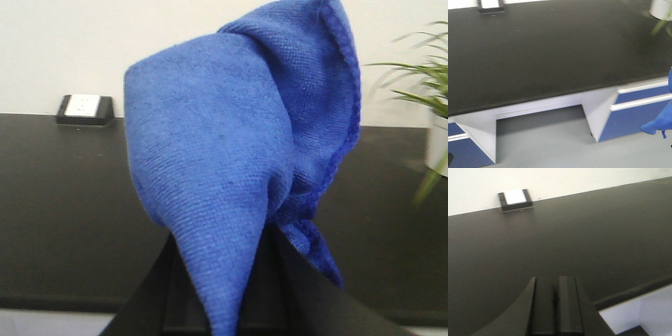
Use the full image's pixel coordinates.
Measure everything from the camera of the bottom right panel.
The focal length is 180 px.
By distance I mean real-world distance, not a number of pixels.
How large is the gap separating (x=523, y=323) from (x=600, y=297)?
0.898 feet

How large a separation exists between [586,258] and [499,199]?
59.5 cm

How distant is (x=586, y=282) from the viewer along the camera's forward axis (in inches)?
14.29

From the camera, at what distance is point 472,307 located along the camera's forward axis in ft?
1.062

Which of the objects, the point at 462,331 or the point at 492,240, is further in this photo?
the point at 492,240

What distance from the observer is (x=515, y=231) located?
61.5 cm

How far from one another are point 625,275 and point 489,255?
1.114 ft

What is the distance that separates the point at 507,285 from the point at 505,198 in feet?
1.934

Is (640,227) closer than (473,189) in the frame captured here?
Yes

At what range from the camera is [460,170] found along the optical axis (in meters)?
0.771

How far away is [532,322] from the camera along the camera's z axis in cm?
8.2

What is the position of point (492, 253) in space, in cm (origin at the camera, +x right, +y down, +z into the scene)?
(-18.3, 0.5, 49.4)

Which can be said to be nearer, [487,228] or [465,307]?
[465,307]

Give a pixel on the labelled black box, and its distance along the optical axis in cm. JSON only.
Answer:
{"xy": [515, 198], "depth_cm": 84.7}

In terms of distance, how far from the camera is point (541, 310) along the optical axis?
0.089m

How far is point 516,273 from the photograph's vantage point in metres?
0.406

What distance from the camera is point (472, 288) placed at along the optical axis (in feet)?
1.213

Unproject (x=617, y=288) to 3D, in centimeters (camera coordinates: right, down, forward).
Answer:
(10.5, 6.7, 34.3)
